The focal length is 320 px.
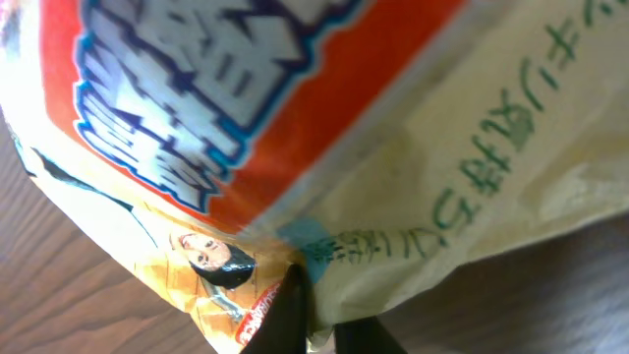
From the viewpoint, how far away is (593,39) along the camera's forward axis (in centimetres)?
6.6

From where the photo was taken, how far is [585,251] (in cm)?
7.1

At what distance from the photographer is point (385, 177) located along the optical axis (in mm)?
82

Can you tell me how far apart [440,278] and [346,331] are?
3.4 cm

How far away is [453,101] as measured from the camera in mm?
75

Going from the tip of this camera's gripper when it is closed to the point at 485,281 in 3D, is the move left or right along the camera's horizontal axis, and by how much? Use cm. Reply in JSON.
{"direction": "right", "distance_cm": 4.4}

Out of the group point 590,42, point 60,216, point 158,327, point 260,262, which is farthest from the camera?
point 60,216

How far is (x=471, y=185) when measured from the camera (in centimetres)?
7.7

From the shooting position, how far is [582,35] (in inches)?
2.62

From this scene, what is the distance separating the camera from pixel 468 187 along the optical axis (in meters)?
0.08

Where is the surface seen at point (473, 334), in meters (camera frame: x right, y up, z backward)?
(0.043, -0.042, -0.083)

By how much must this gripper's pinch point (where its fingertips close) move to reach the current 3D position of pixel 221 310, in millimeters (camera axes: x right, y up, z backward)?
(-31, -11, -14)

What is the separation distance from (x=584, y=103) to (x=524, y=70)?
0.01 meters

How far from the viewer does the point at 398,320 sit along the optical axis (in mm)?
92

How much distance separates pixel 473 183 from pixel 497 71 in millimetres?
26

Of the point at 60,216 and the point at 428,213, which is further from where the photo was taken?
the point at 60,216

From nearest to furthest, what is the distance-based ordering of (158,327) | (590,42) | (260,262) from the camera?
(590,42)
(260,262)
(158,327)

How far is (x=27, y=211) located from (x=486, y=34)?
0.24m

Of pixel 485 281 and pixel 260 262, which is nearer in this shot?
pixel 485 281

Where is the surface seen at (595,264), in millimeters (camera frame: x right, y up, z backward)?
(63, -20, -70)

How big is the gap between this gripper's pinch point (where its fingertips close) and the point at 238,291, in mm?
27

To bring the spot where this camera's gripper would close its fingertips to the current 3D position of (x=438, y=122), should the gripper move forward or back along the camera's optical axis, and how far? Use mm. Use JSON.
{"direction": "back", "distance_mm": 18}

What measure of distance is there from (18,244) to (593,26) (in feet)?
0.93

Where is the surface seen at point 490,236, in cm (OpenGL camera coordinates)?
(4.5, -1.5, -7.9)

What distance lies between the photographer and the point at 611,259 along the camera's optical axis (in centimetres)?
6.9

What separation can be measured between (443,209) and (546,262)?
2.6cm

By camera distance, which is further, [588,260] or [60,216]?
[60,216]
